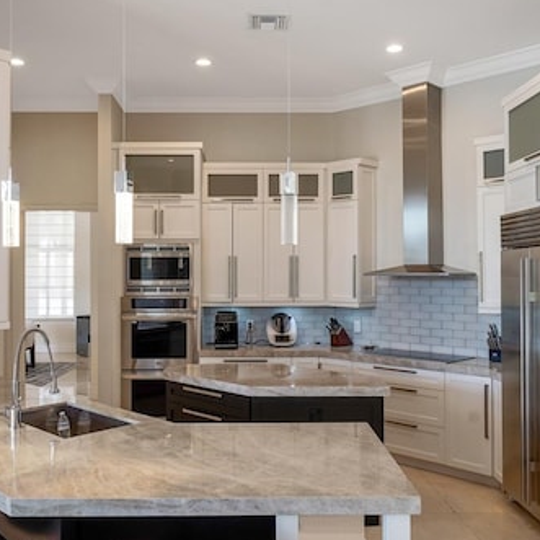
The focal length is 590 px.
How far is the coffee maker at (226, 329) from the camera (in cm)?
567.6
